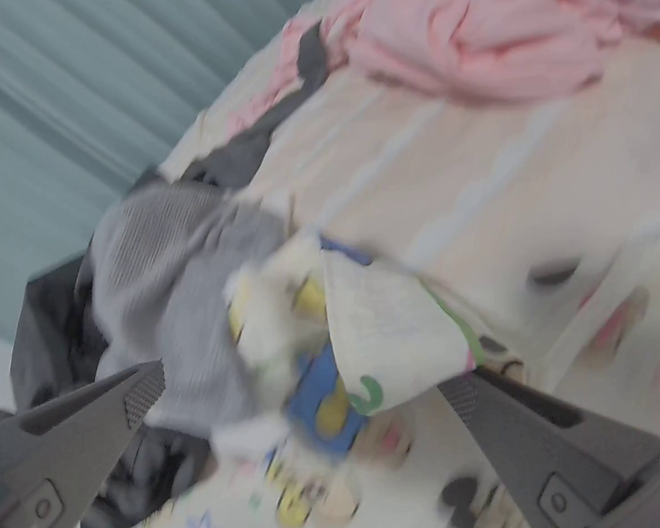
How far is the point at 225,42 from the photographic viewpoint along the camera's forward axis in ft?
2.950

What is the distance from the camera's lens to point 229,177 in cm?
30.7

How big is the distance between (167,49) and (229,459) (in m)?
1.286

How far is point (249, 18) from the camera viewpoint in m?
0.871

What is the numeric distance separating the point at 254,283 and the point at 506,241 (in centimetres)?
11.0

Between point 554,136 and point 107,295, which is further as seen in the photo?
point 107,295

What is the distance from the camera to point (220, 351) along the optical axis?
0.405 ft

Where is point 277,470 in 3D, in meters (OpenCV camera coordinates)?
(-0.020, 0.093, 0.116)

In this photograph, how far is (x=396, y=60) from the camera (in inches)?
6.61

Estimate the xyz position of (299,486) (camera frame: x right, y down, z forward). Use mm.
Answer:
(-10, 95, 109)

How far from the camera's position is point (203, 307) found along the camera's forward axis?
0.488 feet

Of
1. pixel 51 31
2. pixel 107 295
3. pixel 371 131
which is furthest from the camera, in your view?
pixel 51 31

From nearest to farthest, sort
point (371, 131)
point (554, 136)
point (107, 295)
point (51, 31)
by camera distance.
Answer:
point (554, 136) → point (107, 295) → point (371, 131) → point (51, 31)

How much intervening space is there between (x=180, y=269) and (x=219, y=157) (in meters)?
0.187

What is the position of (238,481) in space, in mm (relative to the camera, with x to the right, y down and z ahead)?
(-44, 116, 131)

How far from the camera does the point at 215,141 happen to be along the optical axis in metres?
0.467

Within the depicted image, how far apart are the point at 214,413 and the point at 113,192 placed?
4.559 ft

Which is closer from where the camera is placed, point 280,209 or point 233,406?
point 233,406

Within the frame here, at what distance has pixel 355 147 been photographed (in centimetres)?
21.6

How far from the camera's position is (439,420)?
0.099m

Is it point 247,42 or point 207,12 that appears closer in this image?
point 207,12

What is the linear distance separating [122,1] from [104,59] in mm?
237

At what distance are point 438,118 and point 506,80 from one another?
0.054 m
